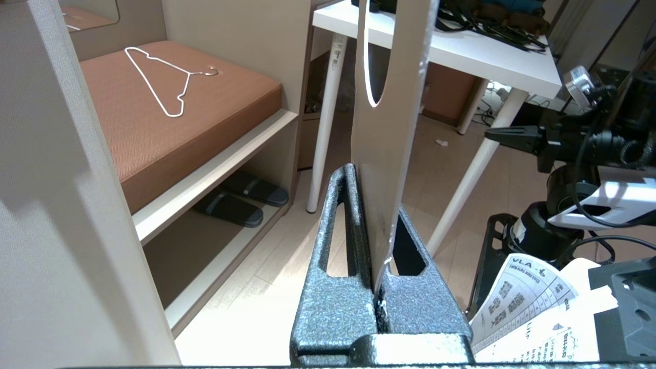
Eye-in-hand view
Q1. Range to the spot at (247, 200)?
A1. 1.181 m

Q2. What distance separates the spot at (274, 291) from the camera?
A2. 1.027 m

Q3. What is the distance between the camera and the spot at (35, 41)?
A3. 0.260 m

Q4. Quick one: depth of the spot at (288, 291)?
A4. 1.039 m

Q5. What's the depth of the spot at (525, 189) in this frame?
A5. 1.701 m

Q6. Does the spot at (528, 337) lie farther from the camera than the spot at (452, 28)? Reply YES or NO.
A6. NO

Q7. Kindly provide the distance between the spot at (247, 200) and the spot at (274, 291).
A7. 0.340 m

